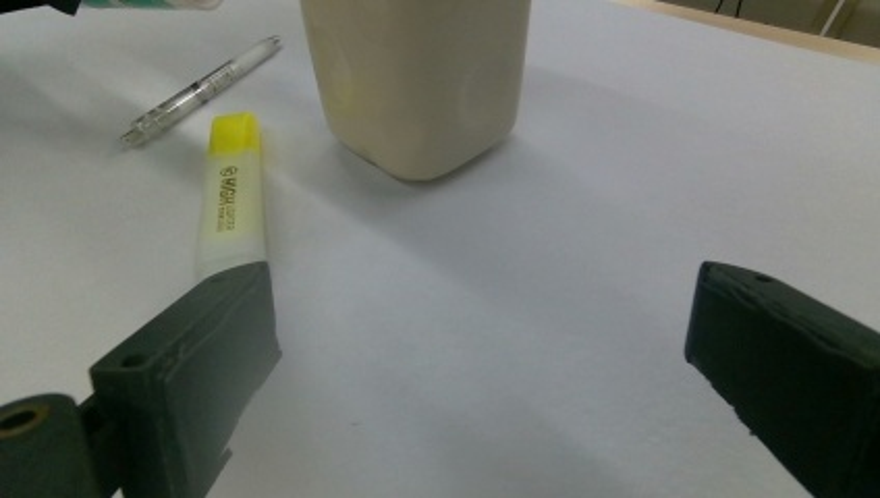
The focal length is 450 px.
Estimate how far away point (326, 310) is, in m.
0.164
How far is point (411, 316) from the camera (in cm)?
16.2
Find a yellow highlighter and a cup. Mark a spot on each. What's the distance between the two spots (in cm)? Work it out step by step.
Yellow highlighter: at (231, 204), depth ≈ 18.4 cm
Cup: at (416, 79), depth ≈ 17.1 cm
Offset across the image ≈ 8.9 cm
Depth offset = 18.4 − 17.1 = 1.3 cm
Straight-line distance = √(offset across the image² + depth offset²) = √(8.9² + 1.3²) = 9.0 cm
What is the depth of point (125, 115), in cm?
26.8
